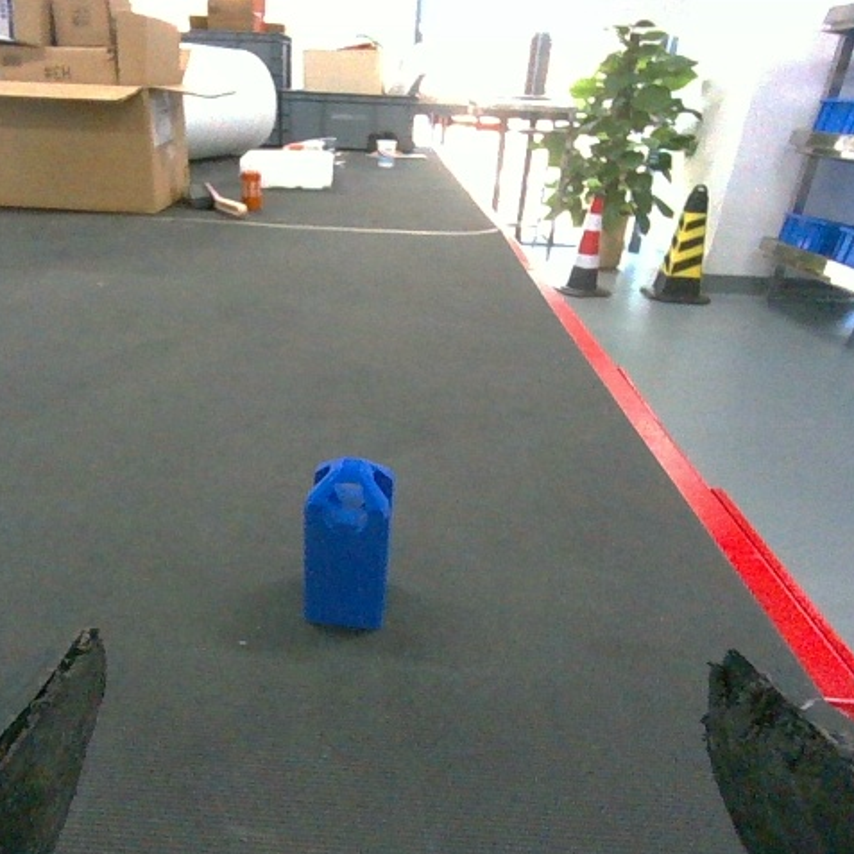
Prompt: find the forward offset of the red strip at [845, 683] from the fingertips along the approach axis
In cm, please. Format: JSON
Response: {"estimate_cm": 15.1}

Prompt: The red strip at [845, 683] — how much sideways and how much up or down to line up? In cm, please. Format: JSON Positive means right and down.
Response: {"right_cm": 21.4, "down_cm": 18.5}

